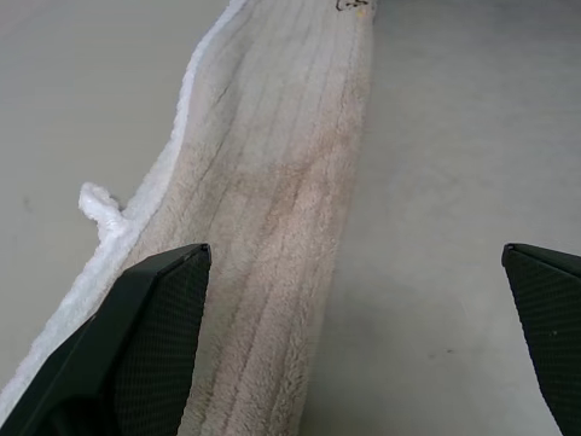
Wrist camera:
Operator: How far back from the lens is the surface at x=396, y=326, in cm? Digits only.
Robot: 16
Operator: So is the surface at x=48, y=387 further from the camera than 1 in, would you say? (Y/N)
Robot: Y
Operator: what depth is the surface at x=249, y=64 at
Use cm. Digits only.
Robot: 27
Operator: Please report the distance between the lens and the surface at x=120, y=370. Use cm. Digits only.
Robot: 6
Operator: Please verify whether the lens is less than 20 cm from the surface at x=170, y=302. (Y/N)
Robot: Y
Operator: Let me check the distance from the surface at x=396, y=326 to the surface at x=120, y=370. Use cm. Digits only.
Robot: 11
